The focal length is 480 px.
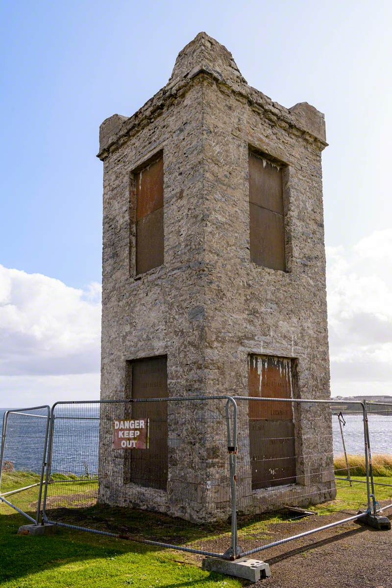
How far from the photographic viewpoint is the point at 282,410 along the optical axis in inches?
374

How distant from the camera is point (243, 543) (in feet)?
21.7

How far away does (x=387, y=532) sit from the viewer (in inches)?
287

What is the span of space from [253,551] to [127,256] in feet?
22.1

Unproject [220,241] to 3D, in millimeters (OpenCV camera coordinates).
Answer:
(463, -976, 8906)

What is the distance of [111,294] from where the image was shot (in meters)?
10.9

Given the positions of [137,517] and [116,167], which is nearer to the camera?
[137,517]

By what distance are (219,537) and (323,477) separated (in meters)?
3.69

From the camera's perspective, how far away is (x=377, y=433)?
9.62m

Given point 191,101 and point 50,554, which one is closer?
point 50,554

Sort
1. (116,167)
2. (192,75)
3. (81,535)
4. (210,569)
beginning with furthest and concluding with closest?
(116,167) > (192,75) > (81,535) > (210,569)

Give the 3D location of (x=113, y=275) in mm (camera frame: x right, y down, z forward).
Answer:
(-1908, -436, 11000)

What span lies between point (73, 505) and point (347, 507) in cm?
548

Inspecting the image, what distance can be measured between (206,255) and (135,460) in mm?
4374

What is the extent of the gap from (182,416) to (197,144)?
5058 mm

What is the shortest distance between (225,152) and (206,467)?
5.86 meters

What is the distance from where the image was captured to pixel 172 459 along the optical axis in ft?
27.6

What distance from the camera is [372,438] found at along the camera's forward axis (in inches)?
366

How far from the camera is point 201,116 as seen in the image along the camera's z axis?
9086 millimetres

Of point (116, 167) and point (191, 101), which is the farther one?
point (116, 167)

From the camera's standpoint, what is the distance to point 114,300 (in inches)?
424

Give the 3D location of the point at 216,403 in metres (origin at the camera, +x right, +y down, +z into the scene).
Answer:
(0.36, 1.87, 8.16)

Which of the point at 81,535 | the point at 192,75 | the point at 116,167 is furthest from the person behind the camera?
the point at 116,167
